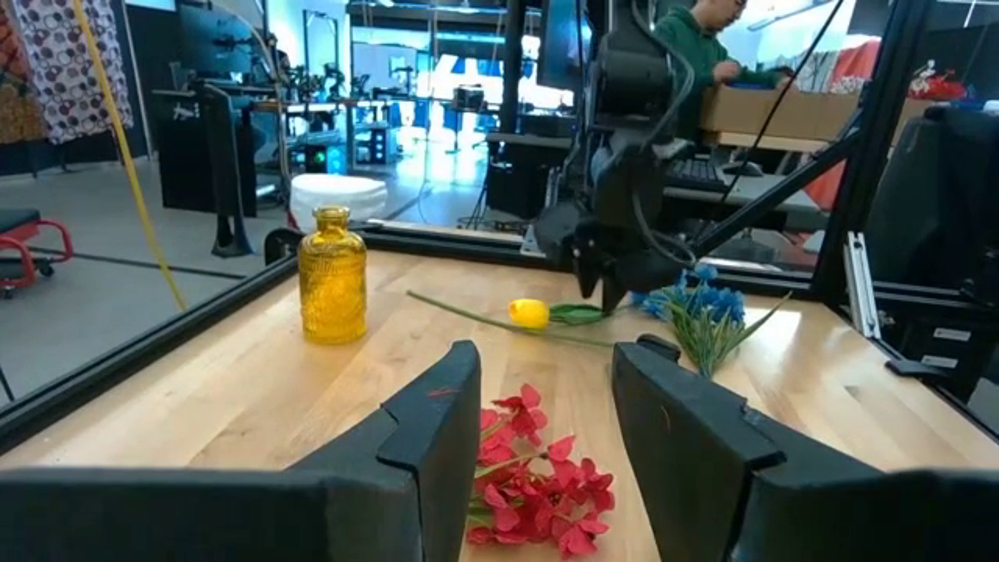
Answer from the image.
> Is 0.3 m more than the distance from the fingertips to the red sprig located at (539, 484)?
yes
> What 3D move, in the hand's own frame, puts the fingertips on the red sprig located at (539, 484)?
right by 0.009 m, down by 0.148 m, forward by 0.134 m
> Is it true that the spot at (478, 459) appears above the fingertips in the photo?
no
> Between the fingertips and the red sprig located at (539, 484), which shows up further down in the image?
the red sprig located at (539, 484)
